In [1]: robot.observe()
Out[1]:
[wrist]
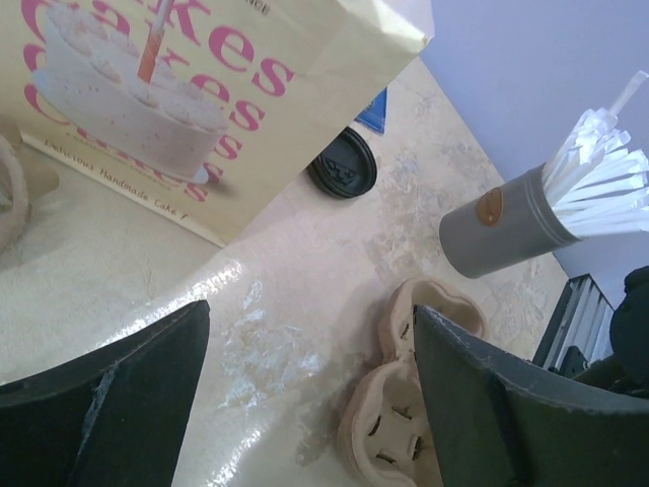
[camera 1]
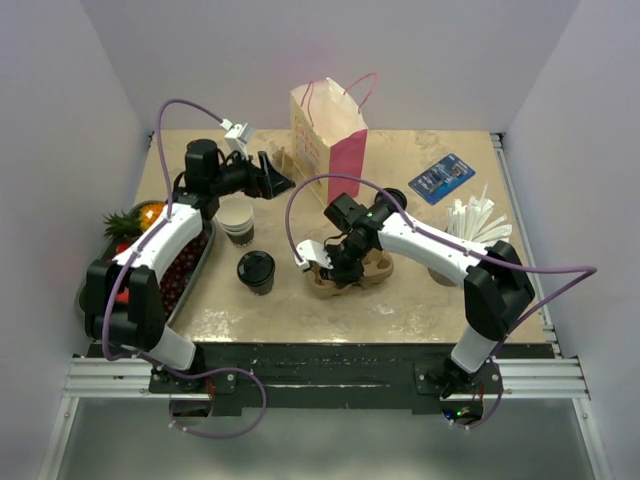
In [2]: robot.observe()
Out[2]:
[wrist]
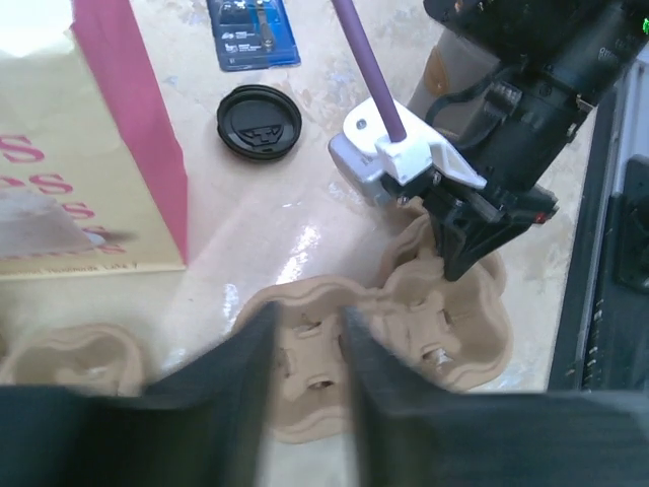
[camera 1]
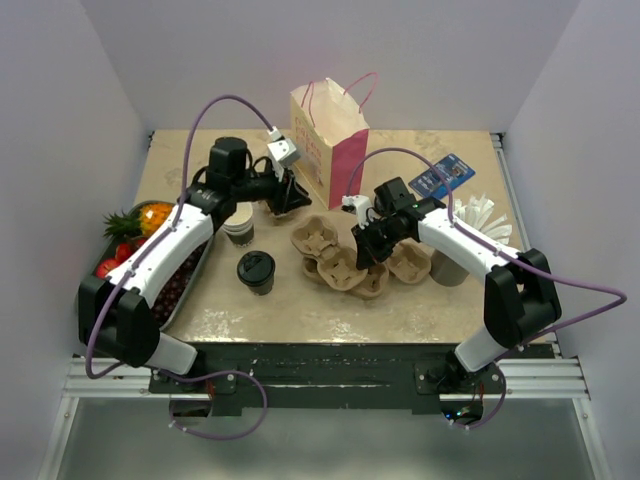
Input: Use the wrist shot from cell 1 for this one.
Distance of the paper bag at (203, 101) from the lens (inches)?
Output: 9.0 in.
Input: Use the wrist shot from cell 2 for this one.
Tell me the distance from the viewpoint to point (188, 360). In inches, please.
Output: 3.5 in.
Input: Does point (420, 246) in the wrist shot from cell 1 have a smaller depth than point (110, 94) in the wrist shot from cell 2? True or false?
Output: False.
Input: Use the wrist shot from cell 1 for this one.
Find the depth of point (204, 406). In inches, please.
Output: 12.6 in.
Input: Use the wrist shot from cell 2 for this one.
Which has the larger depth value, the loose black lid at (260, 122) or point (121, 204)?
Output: The loose black lid at (260, 122).
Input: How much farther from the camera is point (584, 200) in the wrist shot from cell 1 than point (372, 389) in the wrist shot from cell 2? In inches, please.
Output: 14.8 in.
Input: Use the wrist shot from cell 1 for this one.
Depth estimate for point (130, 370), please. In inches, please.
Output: 3.5 in.
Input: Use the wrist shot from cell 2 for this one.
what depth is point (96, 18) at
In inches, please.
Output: 6.9 in.
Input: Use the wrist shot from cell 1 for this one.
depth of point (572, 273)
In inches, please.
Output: 31.0 in.
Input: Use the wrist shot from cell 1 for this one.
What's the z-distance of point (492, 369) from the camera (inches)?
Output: 3.3 in.
